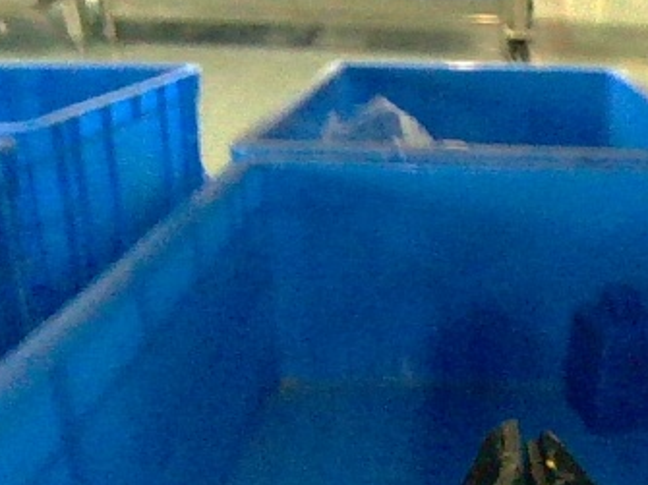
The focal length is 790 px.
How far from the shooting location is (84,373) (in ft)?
0.911

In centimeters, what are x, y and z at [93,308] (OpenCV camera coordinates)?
(-8.2, 2.4, 29.9)

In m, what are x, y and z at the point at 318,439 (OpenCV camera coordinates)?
(-0.003, 0.123, 0.485)

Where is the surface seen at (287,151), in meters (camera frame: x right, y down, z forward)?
(-0.022, -0.059, 0.519)

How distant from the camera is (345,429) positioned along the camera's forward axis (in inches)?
19.32

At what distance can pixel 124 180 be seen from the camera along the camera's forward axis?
0.786 m

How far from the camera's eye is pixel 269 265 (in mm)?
520

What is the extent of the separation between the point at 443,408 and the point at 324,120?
363 mm

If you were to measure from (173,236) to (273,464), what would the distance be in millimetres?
167

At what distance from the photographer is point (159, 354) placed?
345 mm

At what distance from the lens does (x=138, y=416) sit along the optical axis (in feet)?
1.055

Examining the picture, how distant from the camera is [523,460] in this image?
3.82 inches

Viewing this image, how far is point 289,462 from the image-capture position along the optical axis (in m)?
0.467

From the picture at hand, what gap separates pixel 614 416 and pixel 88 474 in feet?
1.035

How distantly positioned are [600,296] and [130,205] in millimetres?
478

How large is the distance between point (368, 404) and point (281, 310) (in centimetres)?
8.6

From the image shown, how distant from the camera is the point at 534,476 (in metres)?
0.087

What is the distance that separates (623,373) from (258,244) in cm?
24.0
